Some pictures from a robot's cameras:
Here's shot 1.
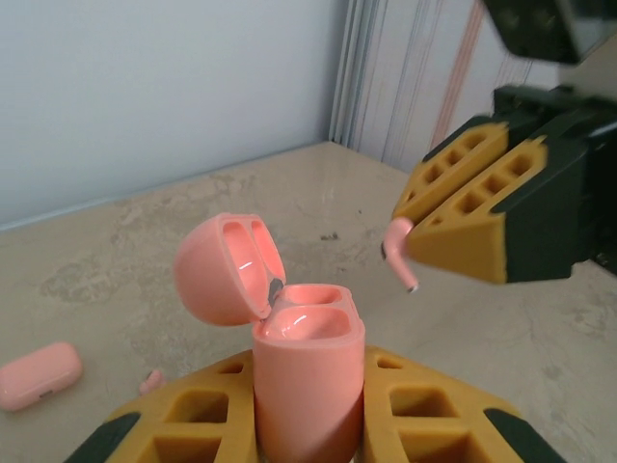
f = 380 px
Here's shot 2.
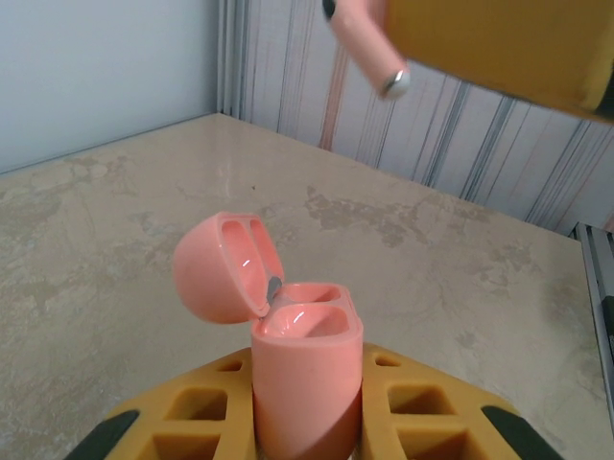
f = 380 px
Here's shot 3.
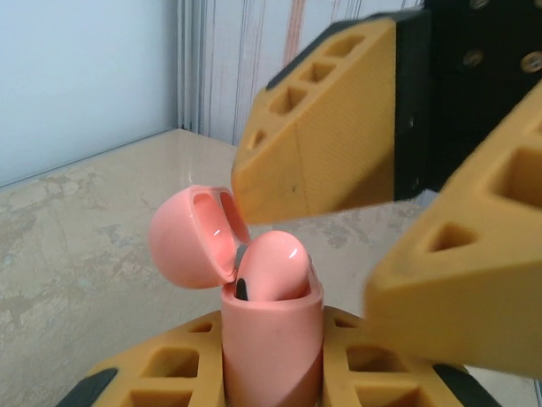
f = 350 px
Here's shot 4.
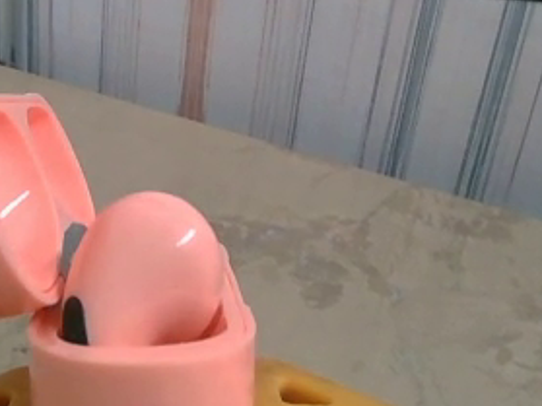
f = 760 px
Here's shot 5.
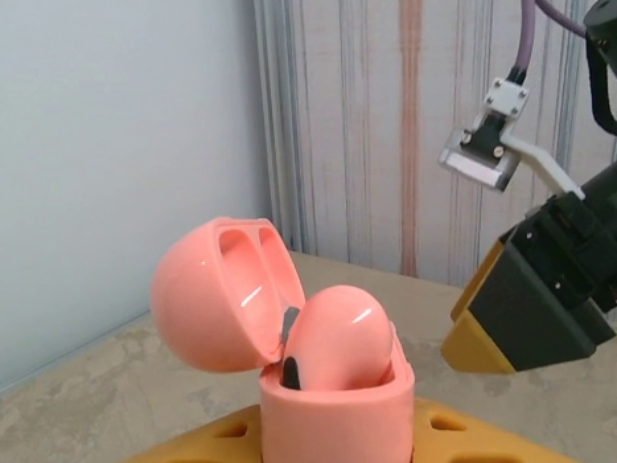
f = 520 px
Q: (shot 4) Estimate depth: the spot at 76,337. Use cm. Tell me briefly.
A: The camera is 6.7 cm from the spot at 76,337.
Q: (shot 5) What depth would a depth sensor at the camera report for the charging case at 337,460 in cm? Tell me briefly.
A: It's 6.1 cm away.
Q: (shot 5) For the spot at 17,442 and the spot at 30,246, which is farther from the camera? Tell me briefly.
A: I'd go with the spot at 30,246.
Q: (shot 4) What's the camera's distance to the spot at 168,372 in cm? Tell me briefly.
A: 6.2 cm from the camera.
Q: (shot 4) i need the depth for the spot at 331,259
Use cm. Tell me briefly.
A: The spot at 331,259 sits about 58.6 cm away.
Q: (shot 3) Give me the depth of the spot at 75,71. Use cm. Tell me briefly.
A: 64.2 cm or so.
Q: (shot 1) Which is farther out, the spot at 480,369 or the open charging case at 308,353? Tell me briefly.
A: The spot at 480,369 sits farther back.
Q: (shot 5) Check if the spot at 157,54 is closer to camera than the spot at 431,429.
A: no
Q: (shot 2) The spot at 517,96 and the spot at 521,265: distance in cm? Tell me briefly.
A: Close to 49.0 cm.
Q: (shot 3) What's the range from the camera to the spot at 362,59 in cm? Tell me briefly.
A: 9.0 cm from the camera.
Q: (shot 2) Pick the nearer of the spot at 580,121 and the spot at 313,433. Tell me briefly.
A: It looks like the spot at 313,433 is nearer.
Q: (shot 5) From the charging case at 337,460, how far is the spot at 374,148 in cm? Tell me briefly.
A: 81.4 cm or so.
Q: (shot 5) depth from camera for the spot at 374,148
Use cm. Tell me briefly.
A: Depth: 85.1 cm.
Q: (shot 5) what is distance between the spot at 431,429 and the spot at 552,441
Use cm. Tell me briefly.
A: 46.2 cm
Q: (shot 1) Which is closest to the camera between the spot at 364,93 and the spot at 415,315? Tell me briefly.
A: Closer: the spot at 415,315
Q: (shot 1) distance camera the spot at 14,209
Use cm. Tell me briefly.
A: It's about 57.2 cm away.
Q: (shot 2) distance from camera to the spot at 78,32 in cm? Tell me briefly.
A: Roughly 58.2 cm from the viewpoint.
